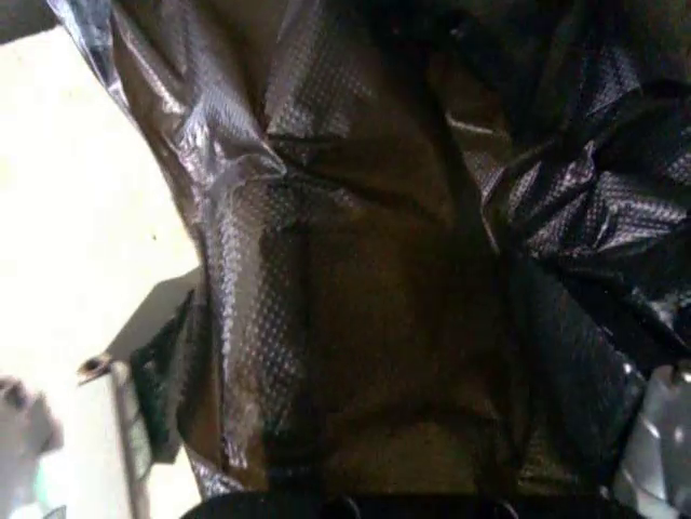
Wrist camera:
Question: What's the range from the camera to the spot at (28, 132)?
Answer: Approx. 39.9 cm.

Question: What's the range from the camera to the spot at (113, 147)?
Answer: Approx. 39.2 cm.

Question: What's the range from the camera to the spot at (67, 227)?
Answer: Approx. 37.6 cm.

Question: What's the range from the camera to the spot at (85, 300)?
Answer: Approx. 35.9 cm.

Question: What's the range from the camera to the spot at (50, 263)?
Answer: Approx. 36.8 cm.

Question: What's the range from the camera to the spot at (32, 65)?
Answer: Approx. 41.4 cm.

